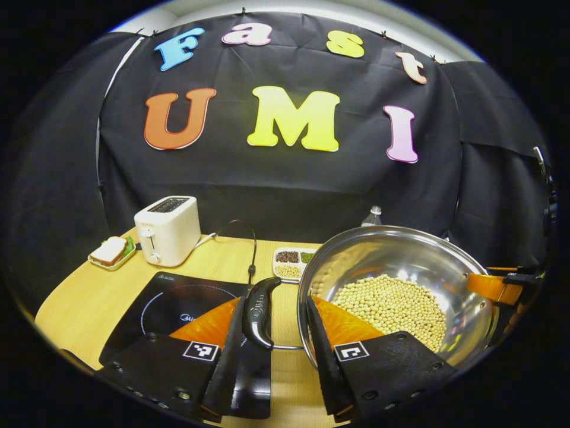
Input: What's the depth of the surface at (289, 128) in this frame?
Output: The camera is 0.655 m from the surface at (289, 128).
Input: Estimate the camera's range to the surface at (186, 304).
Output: Estimated at 0.278 m.
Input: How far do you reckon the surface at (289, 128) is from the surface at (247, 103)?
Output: I get 0.199 m.
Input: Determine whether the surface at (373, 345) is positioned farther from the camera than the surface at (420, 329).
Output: no
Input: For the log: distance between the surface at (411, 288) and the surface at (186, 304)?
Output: Around 0.376 m.
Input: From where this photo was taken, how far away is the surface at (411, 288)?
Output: Its depth is about 0.210 m.
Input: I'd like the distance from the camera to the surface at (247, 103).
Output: Approximately 0.600 m.
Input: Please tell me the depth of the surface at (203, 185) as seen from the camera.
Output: About 0.678 m from the camera.
